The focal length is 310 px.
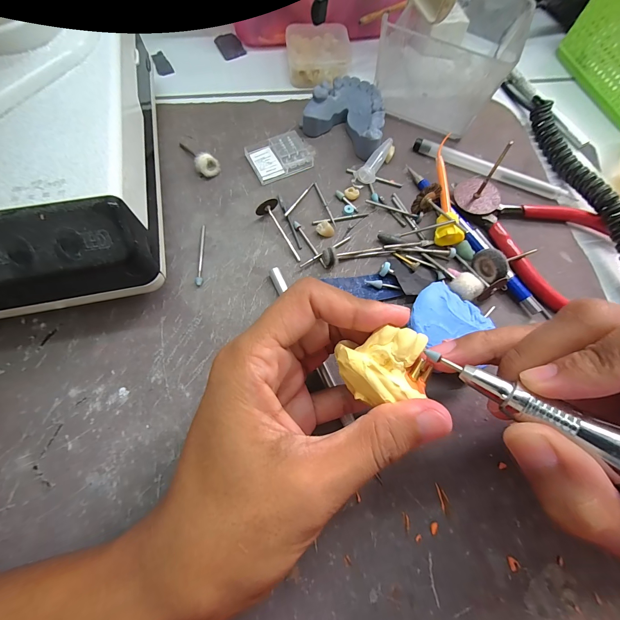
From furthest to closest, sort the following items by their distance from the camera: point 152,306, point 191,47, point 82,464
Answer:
point 191,47 > point 152,306 > point 82,464

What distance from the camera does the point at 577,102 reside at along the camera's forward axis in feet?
0.94

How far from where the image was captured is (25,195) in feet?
0.45

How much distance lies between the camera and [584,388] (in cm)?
9.6

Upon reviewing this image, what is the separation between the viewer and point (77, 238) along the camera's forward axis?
0.14 m

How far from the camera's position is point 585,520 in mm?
91

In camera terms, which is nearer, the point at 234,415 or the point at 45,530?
the point at 234,415

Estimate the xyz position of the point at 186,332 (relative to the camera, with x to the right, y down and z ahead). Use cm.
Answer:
(-7.6, 1.4, 18.9)

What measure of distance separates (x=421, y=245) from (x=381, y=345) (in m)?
0.12

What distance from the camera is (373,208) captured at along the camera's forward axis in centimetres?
22.9

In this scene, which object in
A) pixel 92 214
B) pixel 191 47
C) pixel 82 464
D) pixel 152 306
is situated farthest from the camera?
pixel 191 47

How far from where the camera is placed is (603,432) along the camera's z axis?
3.80 inches

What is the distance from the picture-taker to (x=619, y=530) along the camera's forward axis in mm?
91

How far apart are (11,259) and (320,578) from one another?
210 mm

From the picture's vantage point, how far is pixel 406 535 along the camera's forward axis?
0.518 ft

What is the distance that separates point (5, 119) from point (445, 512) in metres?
0.30

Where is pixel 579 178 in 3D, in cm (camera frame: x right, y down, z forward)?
(20.5, -10.0, 23.3)

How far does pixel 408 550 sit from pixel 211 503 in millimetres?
116

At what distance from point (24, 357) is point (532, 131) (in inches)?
16.11

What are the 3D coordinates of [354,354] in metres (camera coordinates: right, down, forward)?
(0.018, 0.018, 0.125)

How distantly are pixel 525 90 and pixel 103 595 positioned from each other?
0.43 metres

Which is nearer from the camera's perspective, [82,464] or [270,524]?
[270,524]
